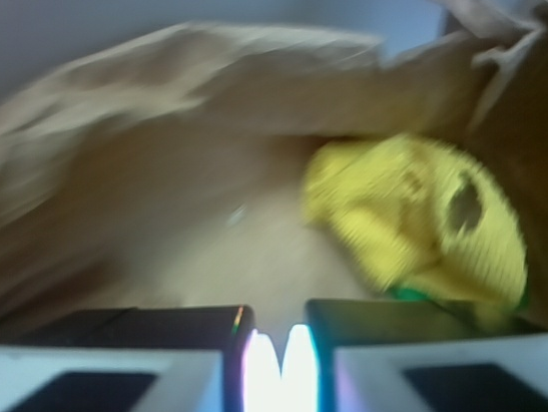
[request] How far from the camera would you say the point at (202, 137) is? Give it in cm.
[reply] Around 14.9 cm
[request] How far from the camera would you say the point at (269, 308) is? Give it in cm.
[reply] Around 15.4 cm
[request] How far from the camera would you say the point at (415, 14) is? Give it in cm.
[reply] Around 22.0 cm
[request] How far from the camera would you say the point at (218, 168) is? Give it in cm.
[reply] Around 16.1 cm
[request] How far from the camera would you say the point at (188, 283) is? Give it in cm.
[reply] Around 15.6 cm
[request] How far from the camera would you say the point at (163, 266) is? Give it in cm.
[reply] Around 15.8 cm
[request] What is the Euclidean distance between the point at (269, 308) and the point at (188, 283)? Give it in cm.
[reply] Around 4.1 cm
